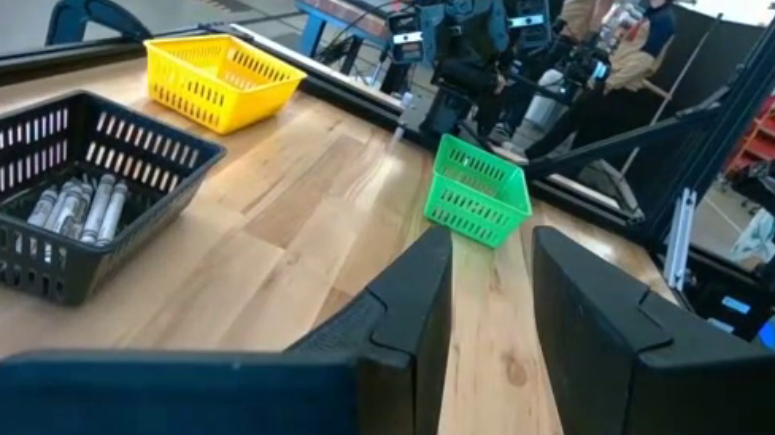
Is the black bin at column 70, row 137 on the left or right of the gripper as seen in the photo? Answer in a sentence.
The side of the gripper that the black bin is on is the left.
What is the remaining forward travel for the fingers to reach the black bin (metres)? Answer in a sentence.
The approach-axis offset between the TCP and the black bin is 0.248 m.
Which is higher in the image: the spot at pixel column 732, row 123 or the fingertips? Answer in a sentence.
The spot at pixel column 732, row 123 is higher in the image.
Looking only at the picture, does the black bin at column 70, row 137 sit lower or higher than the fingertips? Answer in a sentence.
In the picture, the black bin at column 70, row 137 appears higher than the fingertips.
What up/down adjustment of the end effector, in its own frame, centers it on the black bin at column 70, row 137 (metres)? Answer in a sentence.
The up/down move of the end effector in its own frame that lines it up with the black bin at column 70, row 137 is 0.051 m down.
